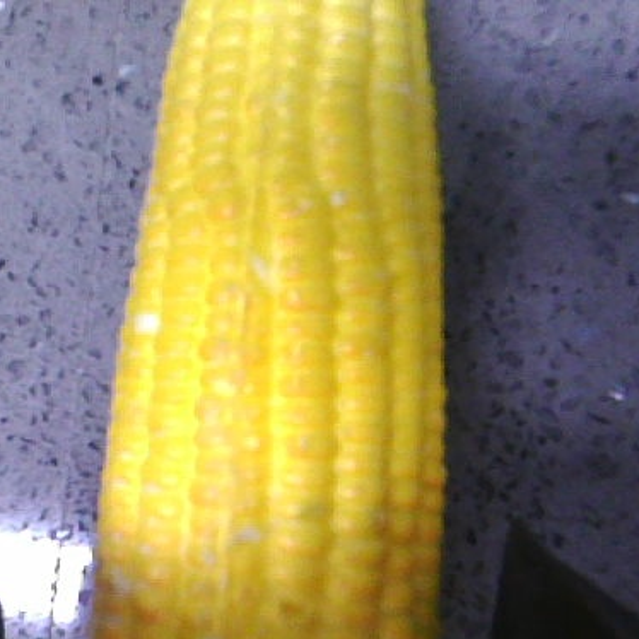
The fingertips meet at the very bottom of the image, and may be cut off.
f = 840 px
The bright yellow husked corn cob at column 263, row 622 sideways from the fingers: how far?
Around 0.2 cm to the right.
